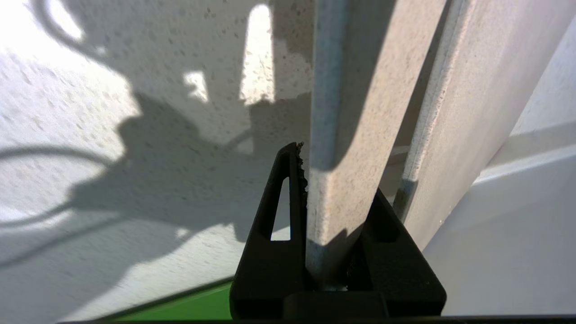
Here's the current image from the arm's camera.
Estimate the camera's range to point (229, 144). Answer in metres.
Approximately 0.221 metres.

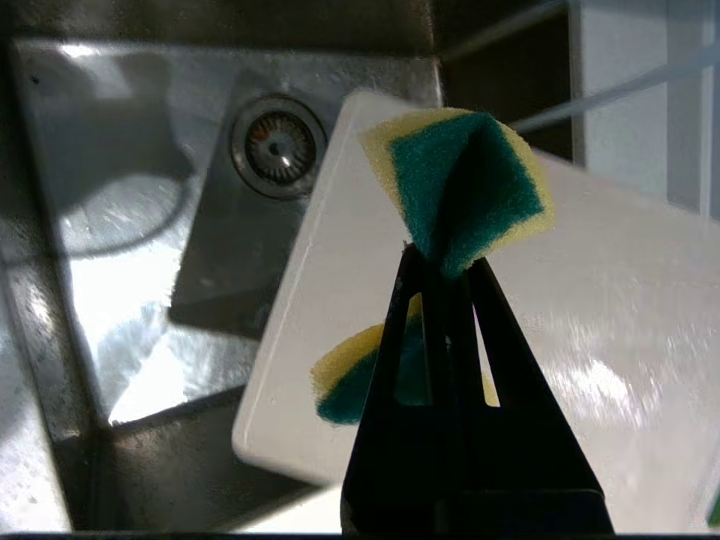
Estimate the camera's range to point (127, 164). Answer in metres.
Approximately 0.498 metres.

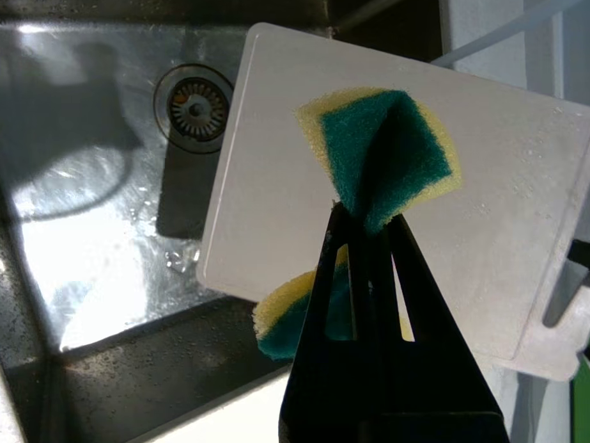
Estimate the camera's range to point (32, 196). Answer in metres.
Approximately 0.484 metres.

